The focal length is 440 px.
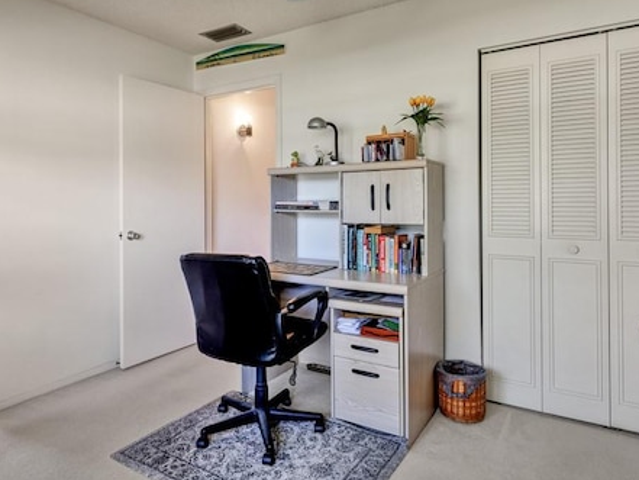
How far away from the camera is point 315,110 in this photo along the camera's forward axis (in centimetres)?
314

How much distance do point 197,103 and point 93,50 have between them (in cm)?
91

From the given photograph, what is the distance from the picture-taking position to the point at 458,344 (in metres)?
2.76

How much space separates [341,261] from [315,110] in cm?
114

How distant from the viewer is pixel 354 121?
9.83 feet

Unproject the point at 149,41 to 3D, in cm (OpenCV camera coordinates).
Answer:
(-134, -157, 332)

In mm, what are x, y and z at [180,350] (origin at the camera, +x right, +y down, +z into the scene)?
(-1134, 887, 3568)

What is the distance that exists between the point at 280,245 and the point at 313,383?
96 centimetres

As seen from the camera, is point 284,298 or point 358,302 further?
point 284,298

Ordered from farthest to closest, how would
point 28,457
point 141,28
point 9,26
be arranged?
point 141,28 > point 9,26 > point 28,457

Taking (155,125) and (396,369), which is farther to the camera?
(155,125)

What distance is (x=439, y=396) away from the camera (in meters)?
2.54

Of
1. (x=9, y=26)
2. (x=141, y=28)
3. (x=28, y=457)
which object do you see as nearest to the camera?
(x=28, y=457)

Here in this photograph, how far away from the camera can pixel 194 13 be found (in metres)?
2.87

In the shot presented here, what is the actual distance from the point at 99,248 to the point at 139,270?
0.33m

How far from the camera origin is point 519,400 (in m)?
2.62

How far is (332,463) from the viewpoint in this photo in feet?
6.75

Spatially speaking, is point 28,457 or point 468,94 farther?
point 468,94

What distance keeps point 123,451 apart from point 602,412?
2420 millimetres

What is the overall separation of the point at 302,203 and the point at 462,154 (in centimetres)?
107

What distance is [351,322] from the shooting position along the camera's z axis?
2.37 metres

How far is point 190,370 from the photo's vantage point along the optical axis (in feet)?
10.3

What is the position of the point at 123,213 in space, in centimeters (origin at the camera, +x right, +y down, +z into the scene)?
(-142, -19, 311)
